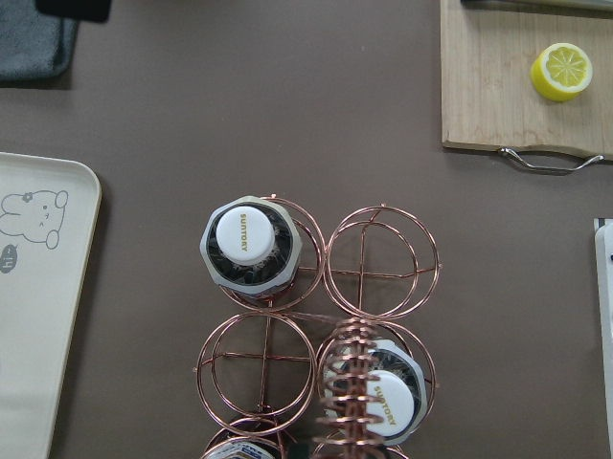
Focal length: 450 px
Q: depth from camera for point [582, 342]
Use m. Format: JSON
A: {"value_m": 0.456}
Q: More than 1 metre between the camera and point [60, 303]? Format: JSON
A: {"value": false}
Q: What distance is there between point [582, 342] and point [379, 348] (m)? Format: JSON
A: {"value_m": 0.278}
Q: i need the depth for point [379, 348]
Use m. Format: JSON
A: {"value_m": 0.308}
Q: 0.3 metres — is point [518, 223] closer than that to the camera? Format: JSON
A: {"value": false}
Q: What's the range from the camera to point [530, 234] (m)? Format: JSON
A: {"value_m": 0.474}
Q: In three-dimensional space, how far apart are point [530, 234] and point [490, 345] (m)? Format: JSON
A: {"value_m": 0.126}
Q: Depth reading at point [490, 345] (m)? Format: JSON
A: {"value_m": 0.449}
